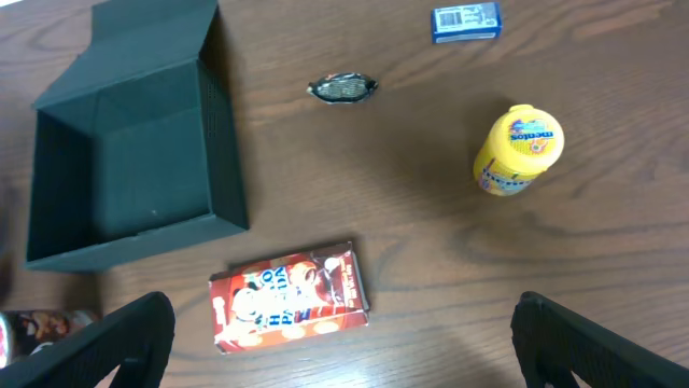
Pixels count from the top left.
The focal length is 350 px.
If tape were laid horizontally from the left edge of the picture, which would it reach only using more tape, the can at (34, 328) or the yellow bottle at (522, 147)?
The yellow bottle
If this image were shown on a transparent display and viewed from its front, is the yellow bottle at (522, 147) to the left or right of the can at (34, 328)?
Right
